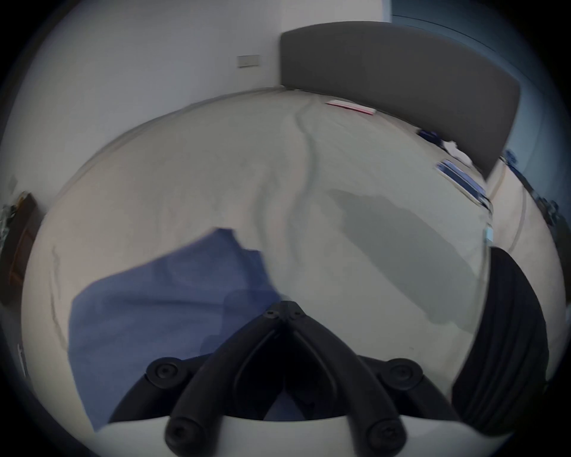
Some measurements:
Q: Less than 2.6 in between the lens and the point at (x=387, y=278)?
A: no
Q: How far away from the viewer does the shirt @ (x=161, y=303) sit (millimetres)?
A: 124
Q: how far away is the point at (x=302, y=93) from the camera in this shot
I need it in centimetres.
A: 77.7
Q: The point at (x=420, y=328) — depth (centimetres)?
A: 10.8
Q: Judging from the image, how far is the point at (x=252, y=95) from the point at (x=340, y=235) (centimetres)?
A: 102.5
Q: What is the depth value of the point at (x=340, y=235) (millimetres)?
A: 174
